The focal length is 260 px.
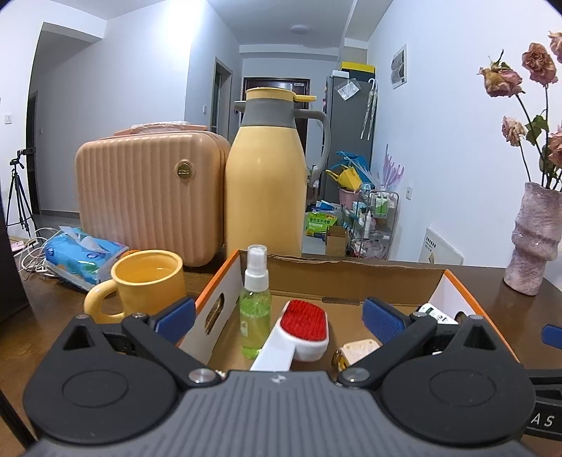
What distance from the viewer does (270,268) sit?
0.38 meters

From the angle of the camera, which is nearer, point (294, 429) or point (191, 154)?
point (294, 429)

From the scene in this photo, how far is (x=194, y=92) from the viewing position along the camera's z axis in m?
2.44

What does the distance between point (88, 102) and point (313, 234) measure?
3.18 m

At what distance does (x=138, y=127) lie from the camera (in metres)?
0.44

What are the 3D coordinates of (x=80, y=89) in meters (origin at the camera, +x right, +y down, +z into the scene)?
(-2.534, -1.839, 2.217)

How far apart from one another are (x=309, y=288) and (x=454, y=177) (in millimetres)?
1150

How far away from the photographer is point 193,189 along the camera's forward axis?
1.268 ft

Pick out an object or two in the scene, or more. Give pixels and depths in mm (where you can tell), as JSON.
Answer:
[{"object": "open cardboard box", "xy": [351, 272], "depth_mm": 367}, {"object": "yellow mug", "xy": [148, 281]}, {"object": "green spray bottle", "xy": [255, 309], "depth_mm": 244}, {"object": "peach case", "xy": [148, 190], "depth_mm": 389}, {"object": "blue tissue pack", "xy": [84, 256], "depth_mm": 323}, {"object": "tall yellow thermos jug", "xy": [263, 190], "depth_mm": 389}]

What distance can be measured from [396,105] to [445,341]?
2.37m

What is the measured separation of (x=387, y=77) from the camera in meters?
2.06

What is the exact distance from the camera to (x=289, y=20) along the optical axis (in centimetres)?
269.0

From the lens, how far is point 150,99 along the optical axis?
2270 millimetres

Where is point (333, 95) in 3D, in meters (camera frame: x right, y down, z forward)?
(0.593, -1.535, 2.577)

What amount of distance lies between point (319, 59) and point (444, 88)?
3427mm

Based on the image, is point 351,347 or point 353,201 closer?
point 351,347

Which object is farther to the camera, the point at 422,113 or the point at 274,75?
the point at 274,75

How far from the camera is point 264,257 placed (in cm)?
23.7
